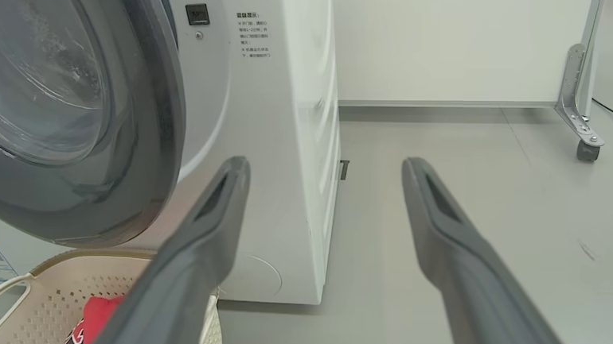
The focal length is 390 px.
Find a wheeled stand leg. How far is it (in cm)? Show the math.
Pixel: (587, 150)
Opposite edges: (567, 58), (586, 161)
Size in the image = √((586 - 567)² + (161 - 58)²) = 105 px
True size ≈ 25.2 cm
Distance from the camera = focal length × true size / size in the image = 390 × 25.2 / 105 = 93.6 cm
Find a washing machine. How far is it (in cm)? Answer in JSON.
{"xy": [110, 55], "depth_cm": 30.5}
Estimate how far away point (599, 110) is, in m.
1.07
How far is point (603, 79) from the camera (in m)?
1.24
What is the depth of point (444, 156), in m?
0.94
